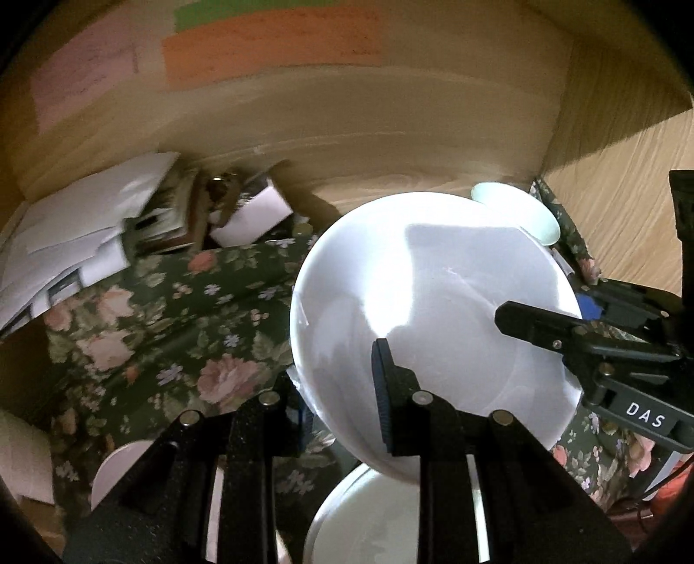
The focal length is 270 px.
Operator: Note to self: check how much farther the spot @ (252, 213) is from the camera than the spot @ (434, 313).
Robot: 2.7 inches.
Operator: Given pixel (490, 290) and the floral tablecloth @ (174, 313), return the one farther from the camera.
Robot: The floral tablecloth @ (174, 313).
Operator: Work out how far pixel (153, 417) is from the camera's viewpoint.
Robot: 6.6 inches.
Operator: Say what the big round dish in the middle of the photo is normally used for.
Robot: Holding or serving food
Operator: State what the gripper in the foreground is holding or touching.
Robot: A white bowl
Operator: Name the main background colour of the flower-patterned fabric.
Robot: Dark green
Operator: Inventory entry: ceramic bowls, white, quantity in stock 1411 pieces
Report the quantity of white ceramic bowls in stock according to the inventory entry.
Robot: The inventory entry lists 1411 pieces in stock.
